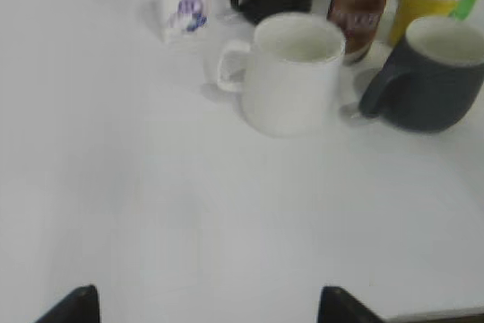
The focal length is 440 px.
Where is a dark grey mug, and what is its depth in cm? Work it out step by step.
Position in the image: (435, 74)
Edges: (391, 52), (470, 106)
Span in pixels = √((470 - 391)² + (106 - 52)²) = 96 px
True span ≈ 9.0 cm
Depth = focal length × true span / span in pixels = 440 × 9.0 / 96 = 41.2 cm
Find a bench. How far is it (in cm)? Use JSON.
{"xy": [90, 205], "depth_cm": 38.2}
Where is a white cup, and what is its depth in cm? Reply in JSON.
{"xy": [291, 73], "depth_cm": 37.9}
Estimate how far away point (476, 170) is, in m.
0.408
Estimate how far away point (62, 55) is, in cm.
52.1
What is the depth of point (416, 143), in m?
0.430
